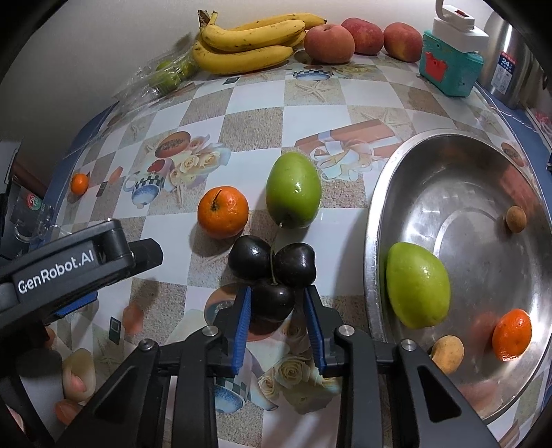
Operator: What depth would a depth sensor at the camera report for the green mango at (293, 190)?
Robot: 0.12 meters.
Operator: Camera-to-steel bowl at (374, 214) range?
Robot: 0.11 meters.
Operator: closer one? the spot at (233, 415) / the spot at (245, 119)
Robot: The spot at (233, 415).
